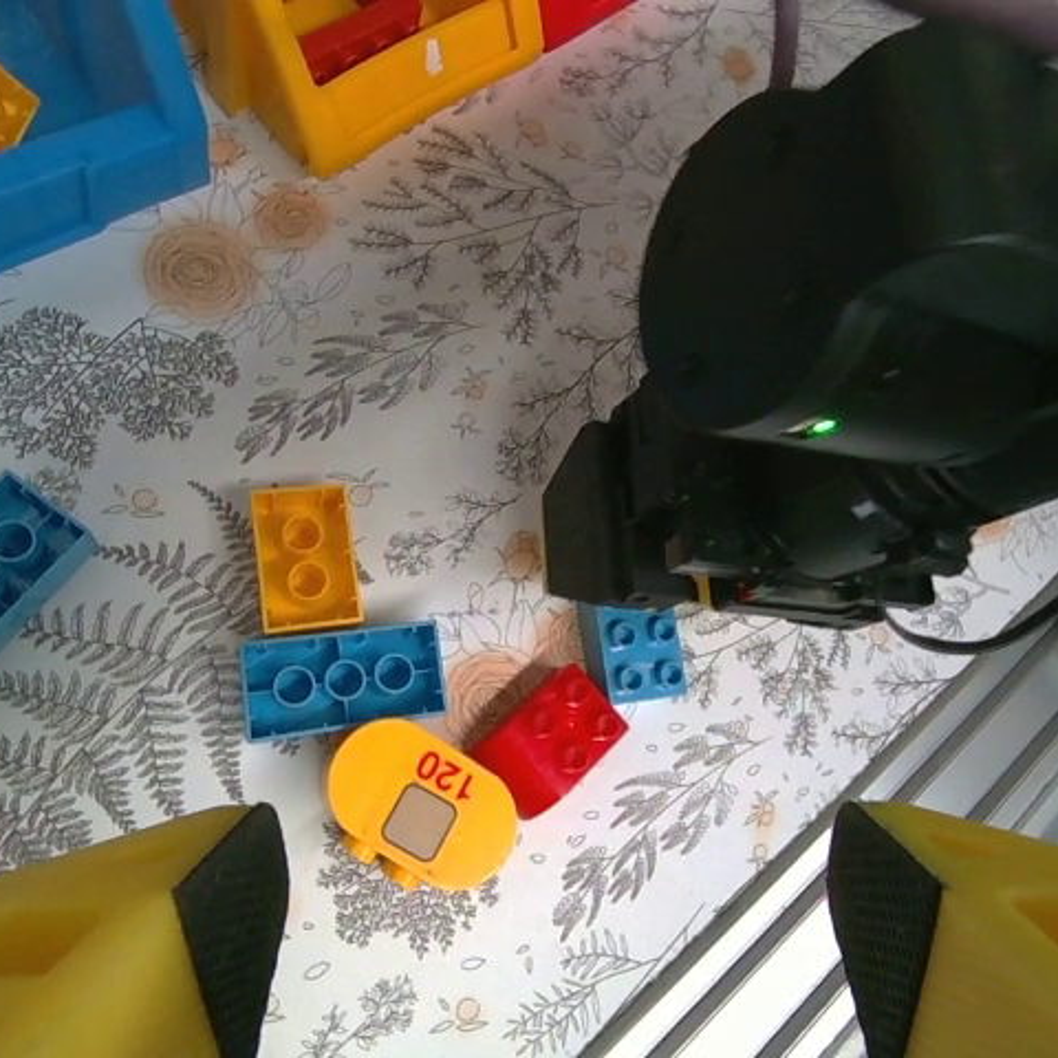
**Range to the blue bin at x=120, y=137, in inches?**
About 10.4in

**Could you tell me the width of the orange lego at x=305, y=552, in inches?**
About 1.2in

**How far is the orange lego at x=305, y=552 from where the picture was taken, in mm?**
About 284mm

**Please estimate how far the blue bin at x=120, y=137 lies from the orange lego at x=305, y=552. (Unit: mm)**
About 141mm

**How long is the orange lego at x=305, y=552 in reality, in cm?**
About 4.7cm

